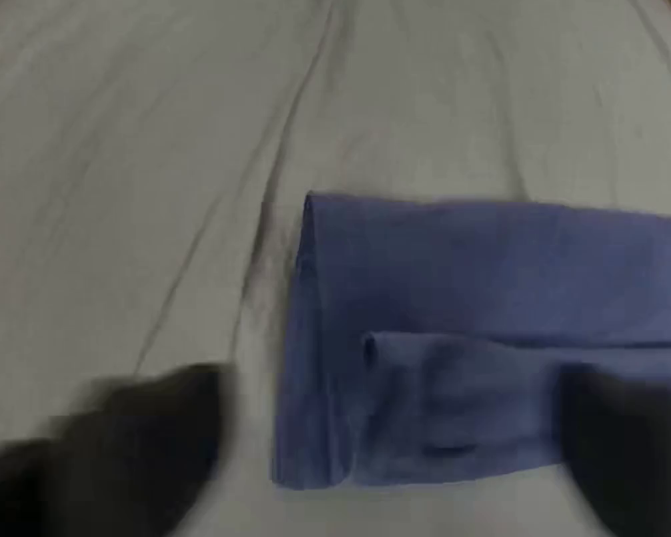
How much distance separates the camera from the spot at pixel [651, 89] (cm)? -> 31.5 cm
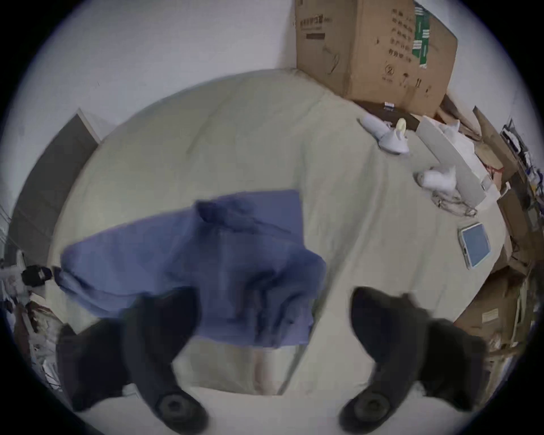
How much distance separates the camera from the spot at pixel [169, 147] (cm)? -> 30.5 cm
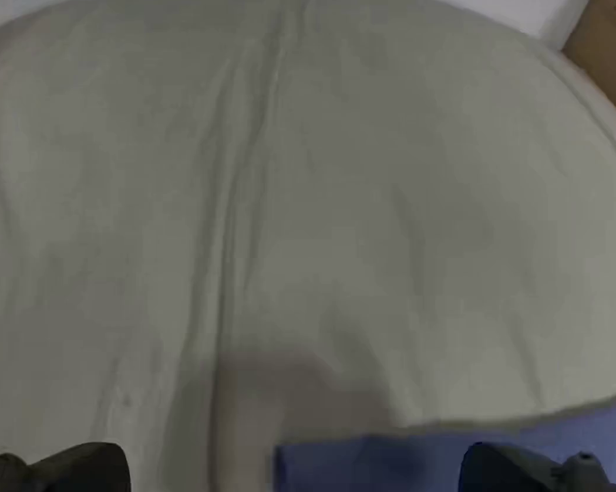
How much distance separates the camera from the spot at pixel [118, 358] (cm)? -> 10.9 cm
